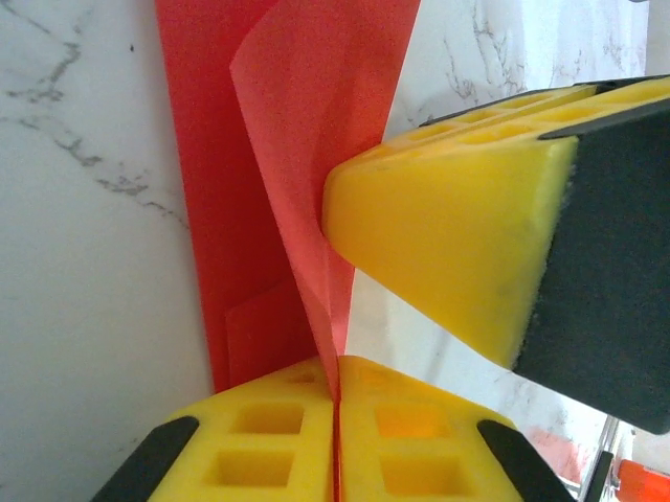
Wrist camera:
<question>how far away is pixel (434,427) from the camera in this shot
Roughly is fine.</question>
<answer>7 cm</answer>
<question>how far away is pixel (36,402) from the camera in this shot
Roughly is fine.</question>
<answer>6 cm</answer>
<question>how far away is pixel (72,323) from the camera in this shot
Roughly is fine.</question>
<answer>6 cm</answer>
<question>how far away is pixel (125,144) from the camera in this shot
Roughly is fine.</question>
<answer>6 cm</answer>
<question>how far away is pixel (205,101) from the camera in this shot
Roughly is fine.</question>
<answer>7 cm</answer>
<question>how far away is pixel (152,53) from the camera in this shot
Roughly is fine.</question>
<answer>6 cm</answer>
